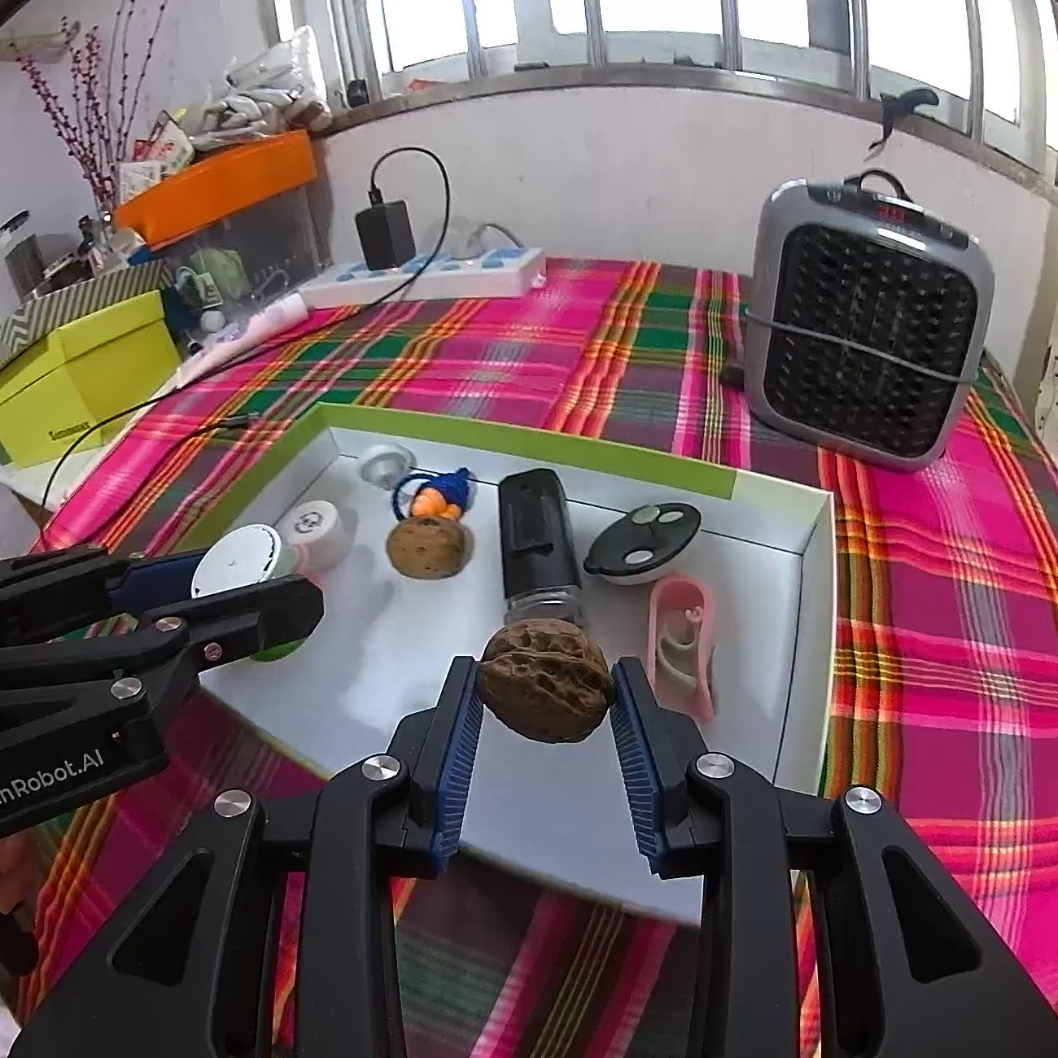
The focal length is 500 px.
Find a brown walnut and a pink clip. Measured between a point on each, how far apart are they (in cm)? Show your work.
Brown walnut: pixel (546, 681), depth ~ 10.1 cm
Pink clip: pixel (682, 608), depth ~ 16.0 cm
Difference across the image ~ 4.6 cm
Depth difference = 16.0 - 10.1 = 5.9 cm
Straight-line distance = sqrt(difference across the image**2 + depth difference**2) = sqrt(4.6**2 + 5.9**2) = 7.5 cm
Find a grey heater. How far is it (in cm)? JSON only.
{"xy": [872, 299], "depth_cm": 16.0}
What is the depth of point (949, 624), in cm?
15.5
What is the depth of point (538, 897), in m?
0.117
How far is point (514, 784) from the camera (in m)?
0.141
